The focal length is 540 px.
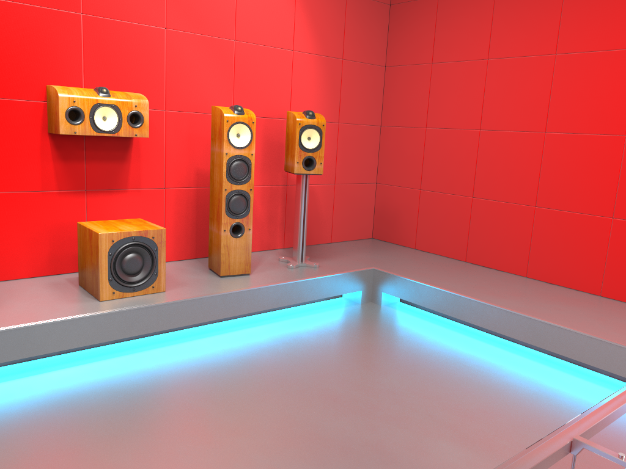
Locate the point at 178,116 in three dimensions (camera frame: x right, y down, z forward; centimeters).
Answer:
(-87, -77, 353)

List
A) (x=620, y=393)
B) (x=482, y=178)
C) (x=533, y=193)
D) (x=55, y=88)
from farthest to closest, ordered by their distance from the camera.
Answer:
(x=482, y=178) > (x=533, y=193) > (x=55, y=88) > (x=620, y=393)

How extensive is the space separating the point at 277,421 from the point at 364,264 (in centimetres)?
187

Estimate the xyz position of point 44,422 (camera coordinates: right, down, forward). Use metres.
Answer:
(-1.04, 0.73, 2.11)

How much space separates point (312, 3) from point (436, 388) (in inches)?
115

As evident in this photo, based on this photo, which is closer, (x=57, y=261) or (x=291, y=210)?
(x=57, y=261)

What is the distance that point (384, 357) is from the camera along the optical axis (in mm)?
2911

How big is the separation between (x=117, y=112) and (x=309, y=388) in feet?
6.05

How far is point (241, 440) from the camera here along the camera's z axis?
6.77ft

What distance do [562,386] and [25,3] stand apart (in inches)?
134

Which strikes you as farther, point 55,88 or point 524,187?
point 524,187

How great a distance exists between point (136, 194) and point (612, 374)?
292cm

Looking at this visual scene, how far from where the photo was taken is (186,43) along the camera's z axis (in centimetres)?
347

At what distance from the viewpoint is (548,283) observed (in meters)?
3.68

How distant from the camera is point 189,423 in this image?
2162mm

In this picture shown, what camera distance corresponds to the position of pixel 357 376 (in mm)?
2665

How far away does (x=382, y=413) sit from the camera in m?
2.32

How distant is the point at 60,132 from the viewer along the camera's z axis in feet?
9.45

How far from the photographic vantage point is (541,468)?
2.68ft

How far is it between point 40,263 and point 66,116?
885mm

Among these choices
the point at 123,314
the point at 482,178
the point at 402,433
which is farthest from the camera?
the point at 482,178

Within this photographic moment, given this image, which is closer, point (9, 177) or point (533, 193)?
point (9, 177)

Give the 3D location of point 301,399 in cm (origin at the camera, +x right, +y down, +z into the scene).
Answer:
(-5, 73, 240)
